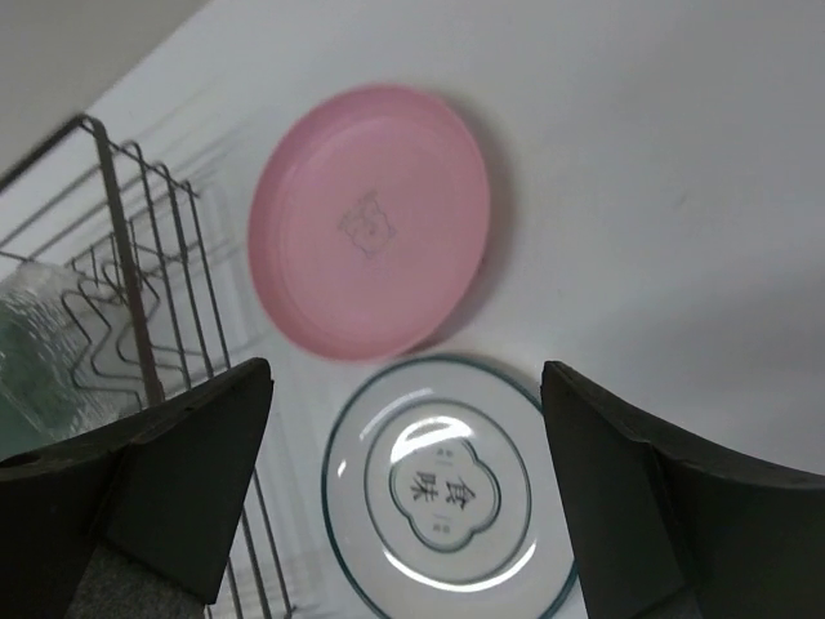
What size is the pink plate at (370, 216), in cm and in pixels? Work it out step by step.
Actual size: about 19.7 cm
Edges: (369, 87), (369, 359)
Size in pixels = 359 - 87 = 272 px
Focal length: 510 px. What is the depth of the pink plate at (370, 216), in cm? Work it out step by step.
Depth = focal length * actual size / size in pixels = 510 * 19.7 / 272 = 36.9 cm
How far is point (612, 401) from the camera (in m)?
0.107
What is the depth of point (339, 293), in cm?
38.1
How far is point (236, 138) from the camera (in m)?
0.451
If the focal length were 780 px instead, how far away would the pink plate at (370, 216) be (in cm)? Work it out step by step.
Depth = focal length * actual size / size in pixels = 780 * 19.7 / 272 = 56.5 cm
